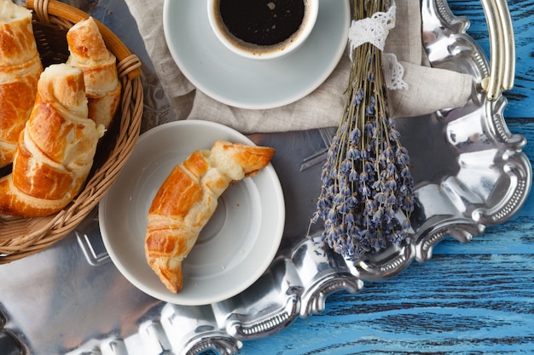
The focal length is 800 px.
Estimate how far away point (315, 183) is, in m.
0.67
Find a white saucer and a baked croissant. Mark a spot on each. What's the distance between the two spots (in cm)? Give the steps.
White saucer: pixel (217, 241), depth ≈ 66.4 cm
Baked croissant: pixel (193, 203), depth ≈ 63.5 cm
Difference across the image ≈ 3.7 cm
Depth difference = 66.4 − 63.5 = 2.9 cm
Total distance = √(difference across the image² + depth difference²) = √(3.7² + 2.9²) = 4.7 cm
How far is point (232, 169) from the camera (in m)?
0.64
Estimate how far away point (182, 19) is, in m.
0.64
